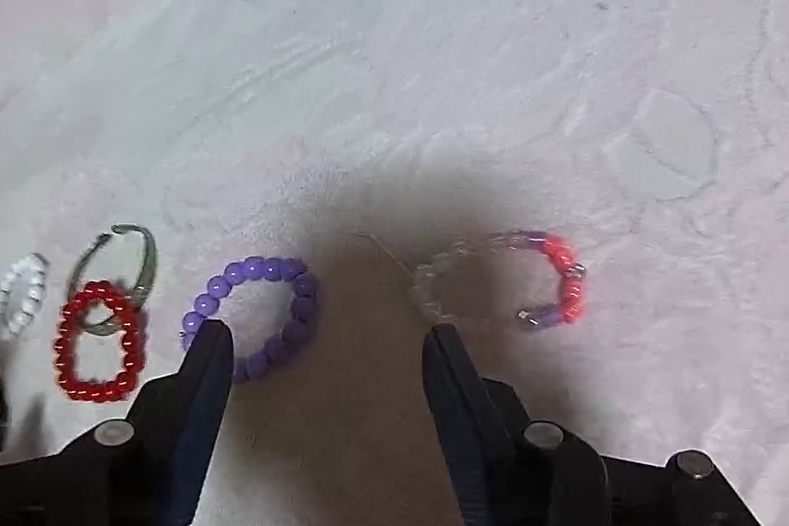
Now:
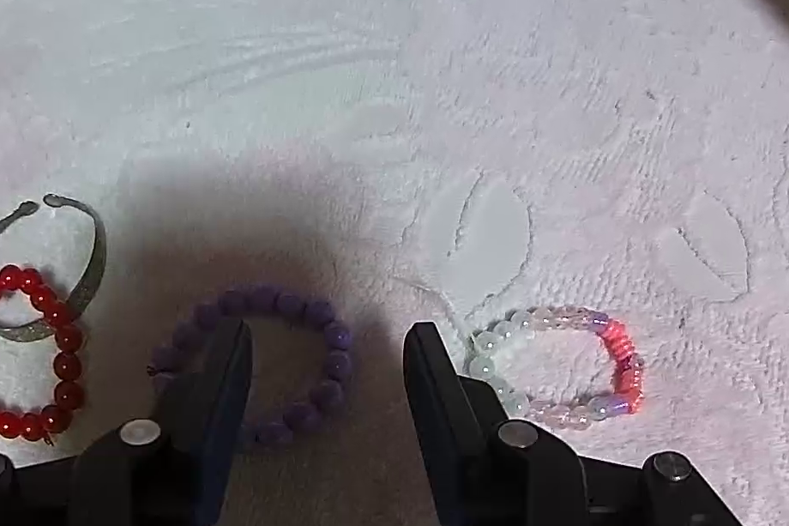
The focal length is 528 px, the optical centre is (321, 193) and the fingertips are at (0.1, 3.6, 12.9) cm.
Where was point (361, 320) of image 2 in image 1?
[325, 268]
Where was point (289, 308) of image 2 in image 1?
[271, 270]
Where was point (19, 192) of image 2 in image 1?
[96, 228]
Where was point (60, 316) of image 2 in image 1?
[125, 309]
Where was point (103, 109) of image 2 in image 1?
[148, 151]
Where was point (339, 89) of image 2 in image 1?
[314, 88]
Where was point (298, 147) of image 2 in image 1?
[281, 145]
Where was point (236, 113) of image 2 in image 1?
[238, 130]
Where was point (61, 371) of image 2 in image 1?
[127, 347]
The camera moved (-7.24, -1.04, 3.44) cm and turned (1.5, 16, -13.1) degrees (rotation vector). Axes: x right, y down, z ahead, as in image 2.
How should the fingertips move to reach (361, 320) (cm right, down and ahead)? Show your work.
In image 1: (325, 268)
Lens distortion: small
With the camera's turn undone = (325, 268) rotated by (-1.5, -16, 13.1) degrees = (155, 267)
Shift in x = 155 - 361 = -206 px
Pixels from centre = 155 - 321 = -166 px
Depth = (focal length * move right - pixels from centre * move ahead) / shift = (528 * (-7.24) - (-166) * 3.44) / (-206) = (-3822.72 - (-571.04)) / (-206) = -3251.68 / (-206) = 15.8 cm
Right of the camera = (x - centre x) * depth / focal length = (361 - 321) * 15.8 / 528 = 1.2 cm
Down from the camera = (y - centre y) * depth / focal length = (320 - 193) * 15.8 / 528 = 3.8 cm
Offset = (right, down, depth) - fingertips = (1.2, 3.8, 15.8) - (0.1, 3.6, 12.9) = (1.1, 0.2, 2.9) cm
Between the fingers? no
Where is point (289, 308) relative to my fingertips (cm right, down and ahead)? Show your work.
In image 1: (271, 270)
Lens distortion: small
With the camera's turn undone = (271, 270) rotated by (-1.5, -16, 13.1) degrees = (95, 258)
Shift in x = 95 - 289 = -194 px
Pixels from centre = 95 - 321 = -226 px
Depth = (focal length * move right - pixels from centre * move ahead) / shift = (528 * (-7.24) - (-226) * 3.44) / (-194) = (-3822.72 - (-777.44)) / (-194) = -3045.28 / (-194) = 15.7 cm
Right of the camera = (x - centre x) * depth / focal length = (289 - 321) * 15.7 / 528 = -1.0 cm
Down from the camera = (y - centre y) * depth / focal length = (308 - 193) * 15.7 / 528 = 3.4 cm
Offset = (right, down, depth) - fingertips = (-1.0, 3.4, 15.7) - (0.1, 3.6, 12.9) = (-1.1, -0.2, 2.8) cm
Between the fingers? no
